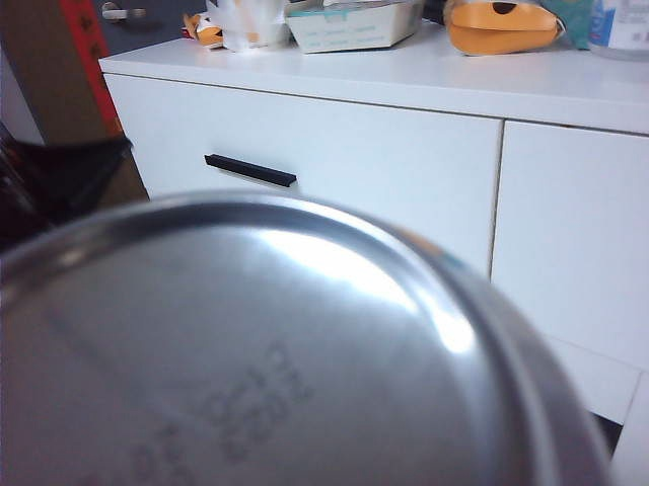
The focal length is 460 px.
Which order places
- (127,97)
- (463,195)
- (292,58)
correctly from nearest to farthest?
1. (463,195)
2. (292,58)
3. (127,97)

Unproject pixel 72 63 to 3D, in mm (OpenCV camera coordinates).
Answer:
(-930, -644, 1670)

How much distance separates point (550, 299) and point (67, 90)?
181.8 centimetres

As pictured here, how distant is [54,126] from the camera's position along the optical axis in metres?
1.653

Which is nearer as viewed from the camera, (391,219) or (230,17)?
(391,219)

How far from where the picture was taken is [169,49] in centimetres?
66.9

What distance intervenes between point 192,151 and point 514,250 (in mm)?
441

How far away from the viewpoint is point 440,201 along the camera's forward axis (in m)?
0.406

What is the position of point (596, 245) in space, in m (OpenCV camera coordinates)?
(0.193, 0.003, 0.336)

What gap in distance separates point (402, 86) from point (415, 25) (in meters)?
0.193

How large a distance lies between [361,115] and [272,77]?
112 millimetres

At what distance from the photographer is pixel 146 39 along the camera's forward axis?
49.36 inches

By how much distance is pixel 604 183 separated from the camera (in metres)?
0.312

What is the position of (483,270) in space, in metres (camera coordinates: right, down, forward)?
(0.137, 0.026, 0.413)

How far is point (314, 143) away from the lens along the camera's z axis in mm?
471

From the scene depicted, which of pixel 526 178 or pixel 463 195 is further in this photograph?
pixel 463 195

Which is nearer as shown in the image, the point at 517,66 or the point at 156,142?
the point at 517,66

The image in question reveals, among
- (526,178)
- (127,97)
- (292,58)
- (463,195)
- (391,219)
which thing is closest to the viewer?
(526,178)

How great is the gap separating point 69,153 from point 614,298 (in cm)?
43.7

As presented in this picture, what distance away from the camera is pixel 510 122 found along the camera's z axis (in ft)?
1.087

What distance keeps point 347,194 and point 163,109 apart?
1.013ft

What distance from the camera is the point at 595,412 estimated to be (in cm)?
41.3

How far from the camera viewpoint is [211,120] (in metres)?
0.564
